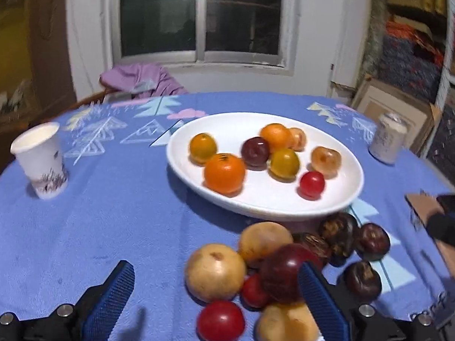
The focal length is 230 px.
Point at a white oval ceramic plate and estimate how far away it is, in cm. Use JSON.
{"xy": [266, 198], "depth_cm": 25.1}
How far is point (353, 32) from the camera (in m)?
1.00
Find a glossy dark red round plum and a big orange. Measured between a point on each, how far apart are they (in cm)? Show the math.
Glossy dark red round plum: pixel (220, 323), depth ≈ 13.3 cm
Big orange: pixel (224, 169), depth ≈ 22.8 cm
Offset in the image plane ≈ 11.0 cm
Depth offset = 22.8 - 13.3 = 9.5 cm
Distance = √(offset in the image plane² + depth offset²) = √(11.0² + 9.5²) = 14.5 cm
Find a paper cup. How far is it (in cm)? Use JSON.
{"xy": [37, 151], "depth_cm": 20.6}
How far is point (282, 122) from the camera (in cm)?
37.3
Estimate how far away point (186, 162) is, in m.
0.29
